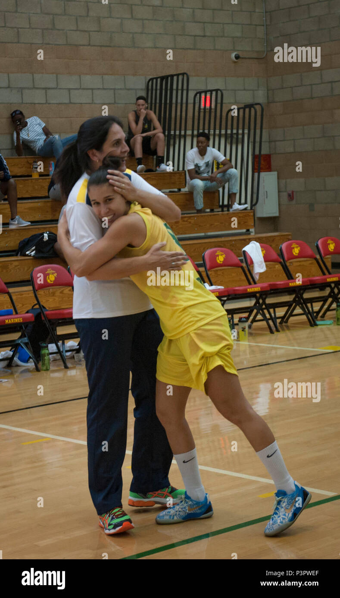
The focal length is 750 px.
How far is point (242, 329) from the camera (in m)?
7.85
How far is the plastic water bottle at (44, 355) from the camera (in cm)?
673.8
